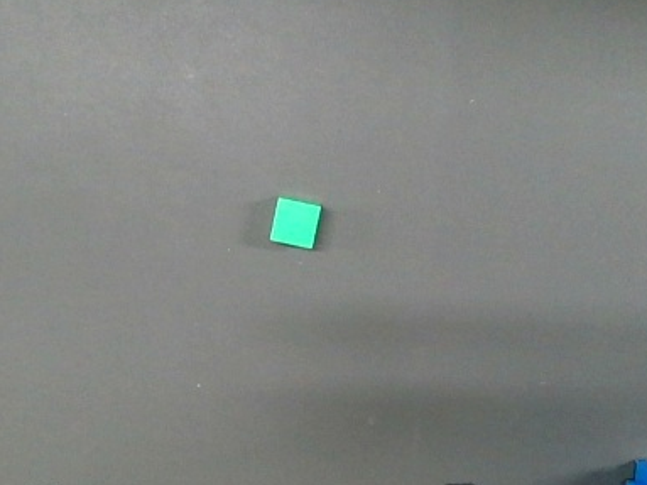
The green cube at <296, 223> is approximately 1.4 inches in width.
